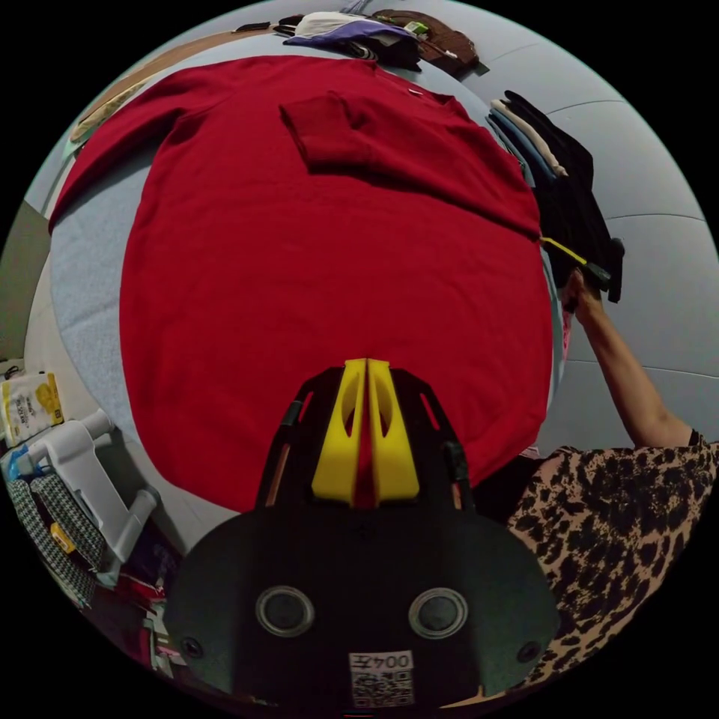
(1) What is the distance between the camera and the spot at pixel (389, 490)?
A: 6 cm
B: 3 cm
Solution: A
(2) What's the extra depth of the spot at pixel (437, 315) beyond the spot at pixel (309, 252)?
A: 3 cm
B: 11 cm
C: 5 cm
D: 23 cm
Solution: C
(3) Please report the distance between the lens and the spot at pixel (272, 362).
A: 3 cm
B: 2 cm
C: 7 cm
D: 14 cm
Solution: D
(4) Could you estimate how far the spot at pixel (290, 315) is from the camera?
A: 7 cm
B: 14 cm
Solution: B
(5) distance from camera to the spot at pixel (260, 385)?
A: 8 cm
B: 13 cm
Solution: B
